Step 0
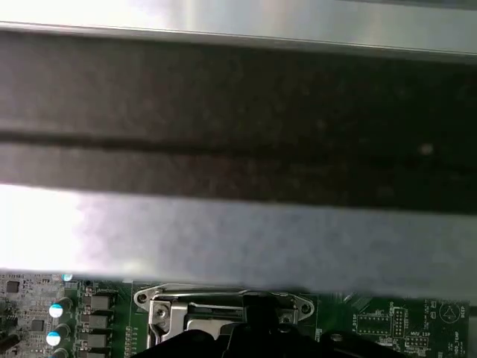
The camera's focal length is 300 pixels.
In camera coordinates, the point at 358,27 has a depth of 18.0 cm.
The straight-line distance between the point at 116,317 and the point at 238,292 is 7.2 cm.
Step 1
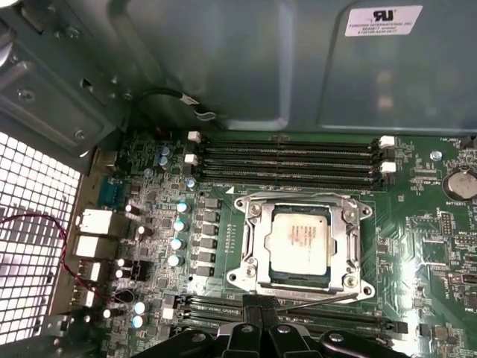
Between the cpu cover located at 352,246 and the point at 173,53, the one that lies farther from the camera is the cpu cover located at 352,246.
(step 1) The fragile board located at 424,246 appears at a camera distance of 20.5 cm.
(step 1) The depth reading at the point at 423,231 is 20.8 cm.
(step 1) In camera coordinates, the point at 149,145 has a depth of 26.1 cm.
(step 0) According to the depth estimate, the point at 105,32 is 18.1 cm from the camera.
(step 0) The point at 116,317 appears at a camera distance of 16.8 cm.
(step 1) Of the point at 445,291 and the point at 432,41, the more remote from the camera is the point at 445,291.
